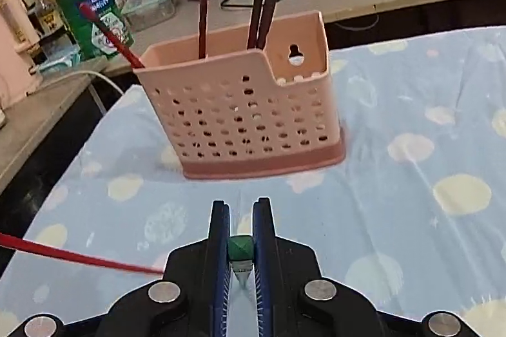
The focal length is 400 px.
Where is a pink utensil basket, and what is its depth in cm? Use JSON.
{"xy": [237, 113], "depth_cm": 38.9}
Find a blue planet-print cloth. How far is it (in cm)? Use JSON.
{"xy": [484, 194], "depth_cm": 30.1}
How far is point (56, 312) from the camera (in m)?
0.34
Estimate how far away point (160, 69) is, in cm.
37.3
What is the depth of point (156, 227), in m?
0.40
